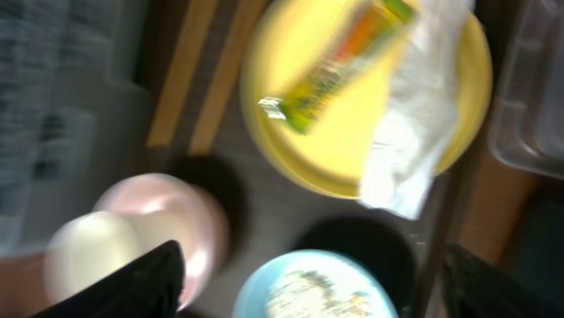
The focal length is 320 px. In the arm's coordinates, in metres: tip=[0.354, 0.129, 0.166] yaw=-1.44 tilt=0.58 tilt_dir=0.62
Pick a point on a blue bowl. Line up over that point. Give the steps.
Blue bowl: pixel (322, 265)
Spot straight below the gripper: (369, 212)
Error right in the image ≈ -0.037 m
Error up in the image ≈ -0.044 m
Image right, in the arm's axes = (cos(yaw), sin(yaw)) = (cos(-1.44), sin(-1.44)) = (0.130, -0.991)
Image up, in the arm's axes = (-sin(yaw), cos(yaw)) = (0.991, 0.130)
Move = error right · image right + error up · image up = -0.037 · (0.130, -0.991) + (-0.044) · (0.991, 0.130) = (-0.048, 0.031) m
New position = tip + move = (0.354, 0.129) + (-0.048, 0.031) = (0.306, 0.160) m
Length of the move = √((-0.048)² + 0.031²) = 0.057 m
Already lined up (within 0.02 m)? 0.057 ≥ 0.02, so no
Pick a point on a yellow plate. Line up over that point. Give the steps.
Yellow plate: pixel (320, 157)
Spot straight below the gripper: (369, 212)
Error right in the image ≈ -0.040 m
Error up in the image ≈ 0.046 m
Image right, in the arm's axes = (cos(yaw), sin(yaw)) = (cos(-1.44), sin(-1.44)) = (0.130, -0.991)
Image up, in the arm's axes = (-sin(yaw), cos(yaw)) = (0.991, 0.130)
Move = error right · image right + error up · image up = -0.040 · (0.130, -0.991) + 0.046 · (0.991, 0.130) = (0.040, 0.046) m
New position = tip + move = (0.354, 0.129) + (0.040, 0.046) = (0.394, 0.175) m
Length of the move = √(0.040² + 0.046²) = 0.061 m
Already lined up (within 0.02 m)? 0.061 ≥ 0.02, so no
